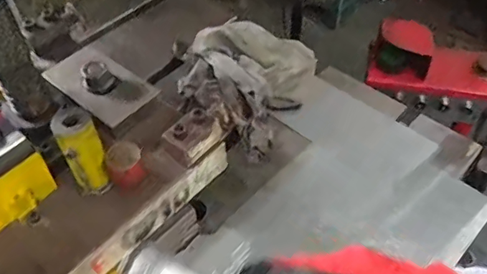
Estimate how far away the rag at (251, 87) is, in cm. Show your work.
Opposite edges: (197, 32), (299, 108)
Actual size ≈ 21.1 cm
Size in pixels = √((299 - 197)² + (108 - 32)²) = 127 px
Focal length ≈ 490 px
Depth = focal length · actual size / size in pixels = 490 · 21.1 / 127 = 81.4 cm
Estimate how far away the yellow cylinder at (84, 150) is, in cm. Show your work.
Opposite edges: (63, 107), (102, 193)
Actual size ≈ 10.2 cm
Size in pixels = √((102 - 63)² + (193 - 107)²) = 94 px
Depth = focal length · actual size / size in pixels = 490 · 10.2 / 94 = 53.2 cm
